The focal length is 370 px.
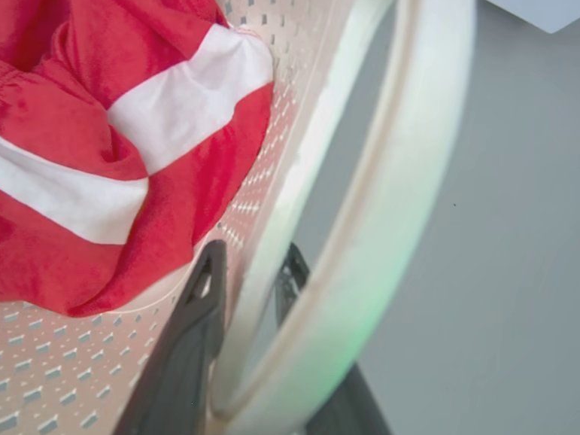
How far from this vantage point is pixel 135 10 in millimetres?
187

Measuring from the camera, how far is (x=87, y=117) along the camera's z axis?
0.548 feet

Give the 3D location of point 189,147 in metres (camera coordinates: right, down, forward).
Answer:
(-0.055, -0.039, 0.198)

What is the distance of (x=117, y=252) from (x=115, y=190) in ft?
0.114

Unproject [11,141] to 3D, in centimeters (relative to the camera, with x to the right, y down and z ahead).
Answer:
(-12.5, -3.5, 15.2)

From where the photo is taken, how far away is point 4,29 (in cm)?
16.4

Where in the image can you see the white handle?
(403,188)

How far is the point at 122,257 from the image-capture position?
195 millimetres

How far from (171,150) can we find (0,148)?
8.0 cm

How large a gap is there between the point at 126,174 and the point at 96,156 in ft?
0.051

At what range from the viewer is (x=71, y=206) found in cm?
16.2

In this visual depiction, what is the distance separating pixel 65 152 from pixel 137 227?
54 millimetres

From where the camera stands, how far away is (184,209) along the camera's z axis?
0.201m

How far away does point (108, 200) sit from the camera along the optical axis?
16.9 centimetres

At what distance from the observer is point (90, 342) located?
172mm
